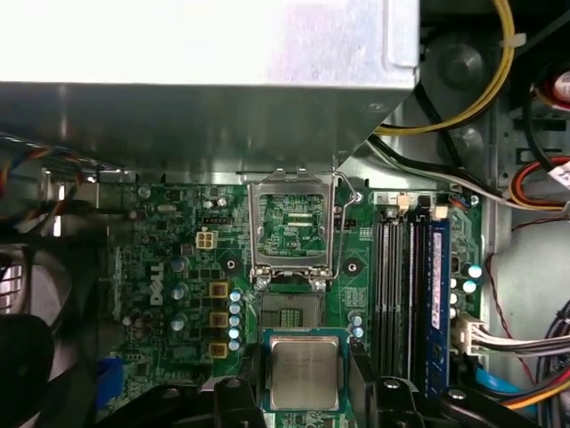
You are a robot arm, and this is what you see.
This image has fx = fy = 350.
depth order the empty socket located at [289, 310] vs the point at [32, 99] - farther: The empty socket located at [289, 310].
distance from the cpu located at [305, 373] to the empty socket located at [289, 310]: 6.6 cm.
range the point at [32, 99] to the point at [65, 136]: 4.7 cm.
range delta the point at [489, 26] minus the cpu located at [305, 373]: 7.3 cm.
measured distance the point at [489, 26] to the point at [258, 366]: 24.7 cm.
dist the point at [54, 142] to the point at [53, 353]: 8.5 cm.
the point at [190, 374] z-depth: 21.9 cm.
